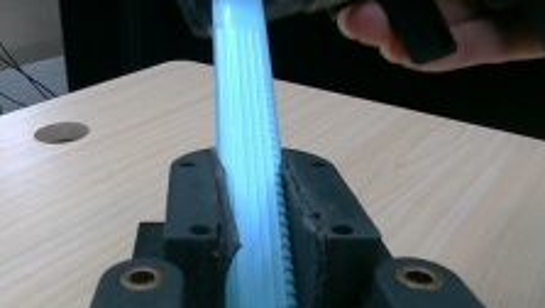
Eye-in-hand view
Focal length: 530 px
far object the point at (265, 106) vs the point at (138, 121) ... point at (138, 121)
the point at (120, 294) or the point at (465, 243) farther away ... point at (465, 243)
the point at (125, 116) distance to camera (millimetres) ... 504
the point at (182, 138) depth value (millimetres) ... 462
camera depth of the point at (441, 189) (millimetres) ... 401
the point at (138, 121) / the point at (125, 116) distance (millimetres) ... 17
